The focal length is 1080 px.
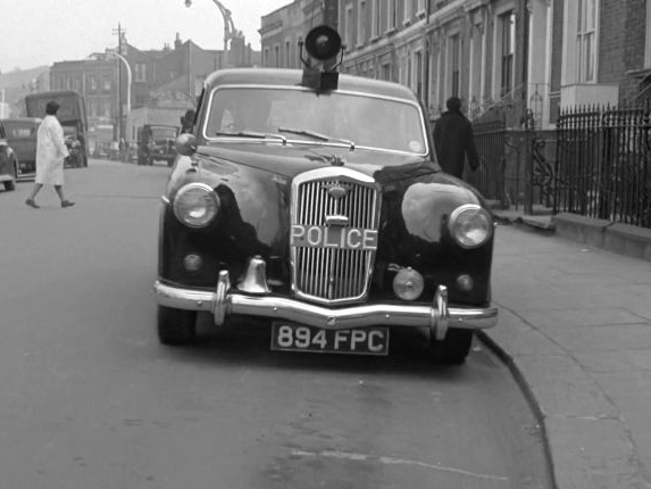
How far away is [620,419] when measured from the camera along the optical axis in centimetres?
491

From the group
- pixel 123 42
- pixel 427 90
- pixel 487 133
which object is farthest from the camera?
pixel 427 90

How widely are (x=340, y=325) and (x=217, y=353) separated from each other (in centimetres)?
107

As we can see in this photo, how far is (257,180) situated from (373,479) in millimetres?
2292

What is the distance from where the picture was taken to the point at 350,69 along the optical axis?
4533 cm

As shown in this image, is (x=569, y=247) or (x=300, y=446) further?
(x=569, y=247)

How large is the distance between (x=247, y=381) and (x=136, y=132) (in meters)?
62.3

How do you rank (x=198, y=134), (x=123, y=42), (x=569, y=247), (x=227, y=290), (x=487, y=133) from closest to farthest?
(x=123, y=42)
(x=227, y=290)
(x=198, y=134)
(x=569, y=247)
(x=487, y=133)

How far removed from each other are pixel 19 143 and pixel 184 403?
31.1 metres

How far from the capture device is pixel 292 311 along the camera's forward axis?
228 inches

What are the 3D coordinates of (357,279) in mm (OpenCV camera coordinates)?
(175, 190, 5926)

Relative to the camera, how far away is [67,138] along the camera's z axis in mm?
47935

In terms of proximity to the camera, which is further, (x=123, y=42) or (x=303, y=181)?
(x=303, y=181)

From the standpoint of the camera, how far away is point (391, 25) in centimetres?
3868

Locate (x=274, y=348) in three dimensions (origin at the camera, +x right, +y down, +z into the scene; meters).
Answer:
(-0.29, 0.59, 6.09)

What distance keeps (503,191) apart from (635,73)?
2.68 m

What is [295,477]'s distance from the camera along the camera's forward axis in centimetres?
425

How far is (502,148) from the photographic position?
55.7 feet

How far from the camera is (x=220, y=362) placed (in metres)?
6.32

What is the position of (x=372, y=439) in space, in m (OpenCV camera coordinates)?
(0.21, 0.88, 4.86)

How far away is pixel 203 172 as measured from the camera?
6.16 m

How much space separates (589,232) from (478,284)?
6.46 metres

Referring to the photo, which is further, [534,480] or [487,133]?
[487,133]
